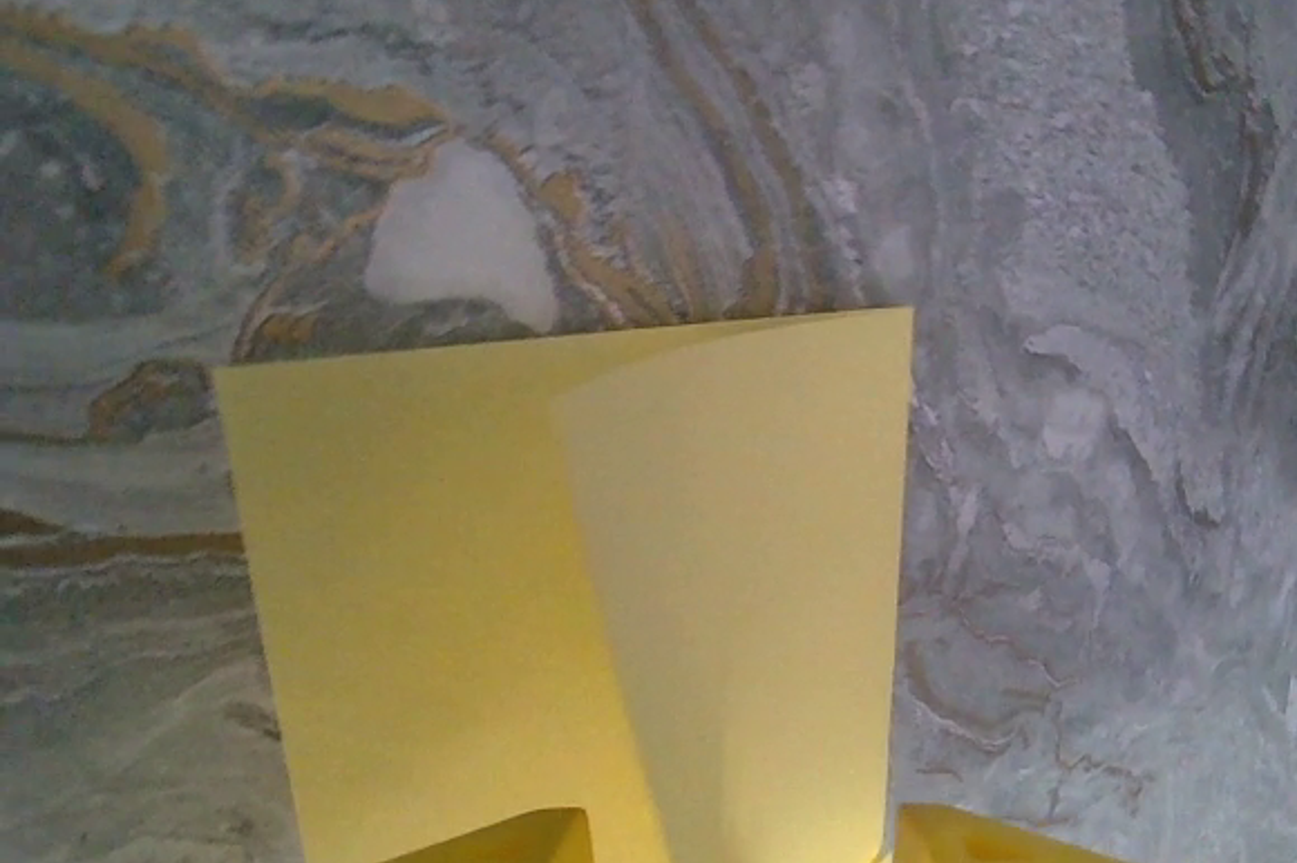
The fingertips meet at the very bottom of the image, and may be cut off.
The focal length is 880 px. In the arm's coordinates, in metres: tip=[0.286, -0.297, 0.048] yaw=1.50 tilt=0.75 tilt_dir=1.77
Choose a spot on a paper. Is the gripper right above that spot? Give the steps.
Paper: pixel (564, 568)
Spot straight below the gripper: (582, 744)
Offset right in the image ≈ -0.002 m
Offset up in the image ≈ 0.025 m
Image right, in the arm's axes = (cos(yaw), sin(yaw)) = (cos(1.50), sin(1.50)) = (0.071, 0.997)
Image up, in the arm's axes = (-sin(yaw), cos(yaw)) = (-0.997, 0.071)
Move = offset right × image right + offset up × image up = -0.002 × (0.071, 0.997) + 0.025 × (-0.997, 0.071) = (-0.025, 0.000) m
New position = tip + move = (0.286, -0.297) + (-0.025, 0.000) = (0.261, -0.297) m
Distance to move = √((-0.025)² + 0.000²) = 0.025 m
Lined up (within 0.02 m)? 0.025 ≥ 0.02, so no
